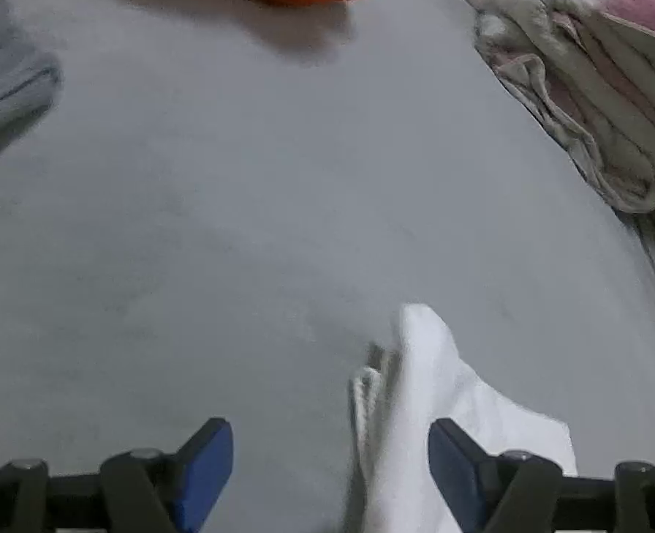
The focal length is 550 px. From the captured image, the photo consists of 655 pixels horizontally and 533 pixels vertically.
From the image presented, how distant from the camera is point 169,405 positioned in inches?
5.28

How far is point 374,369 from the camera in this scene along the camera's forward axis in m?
0.206

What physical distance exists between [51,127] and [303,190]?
4.46 inches

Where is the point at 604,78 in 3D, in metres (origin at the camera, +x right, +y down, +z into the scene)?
(0.497, -0.346, 0.864)

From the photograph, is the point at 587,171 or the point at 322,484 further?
the point at 587,171

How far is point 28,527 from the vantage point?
6.4 centimetres

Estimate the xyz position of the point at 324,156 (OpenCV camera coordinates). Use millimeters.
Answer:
(-1, -54, 268)

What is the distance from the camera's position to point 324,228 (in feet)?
0.762

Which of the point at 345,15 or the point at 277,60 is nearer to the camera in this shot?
the point at 277,60

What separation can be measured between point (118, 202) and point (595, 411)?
345mm

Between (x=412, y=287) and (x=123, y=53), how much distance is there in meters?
0.167

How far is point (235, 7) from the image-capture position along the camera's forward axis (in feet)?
1.002

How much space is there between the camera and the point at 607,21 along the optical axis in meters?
0.780

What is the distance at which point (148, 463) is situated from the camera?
0.092 meters

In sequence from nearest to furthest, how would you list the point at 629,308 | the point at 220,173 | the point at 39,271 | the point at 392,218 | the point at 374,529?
1. the point at 39,271
2. the point at 374,529
3. the point at 220,173
4. the point at 392,218
5. the point at 629,308

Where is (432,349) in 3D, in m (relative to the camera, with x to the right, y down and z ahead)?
(0.038, 0.030, 0.198)

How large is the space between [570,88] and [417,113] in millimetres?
633

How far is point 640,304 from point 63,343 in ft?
2.418

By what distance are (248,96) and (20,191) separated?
0.140 metres

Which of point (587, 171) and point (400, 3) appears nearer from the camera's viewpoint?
point (400, 3)

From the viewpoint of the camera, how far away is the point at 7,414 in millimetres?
101

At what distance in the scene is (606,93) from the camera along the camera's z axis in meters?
0.875

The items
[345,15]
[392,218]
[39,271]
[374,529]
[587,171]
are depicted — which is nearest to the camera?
[39,271]
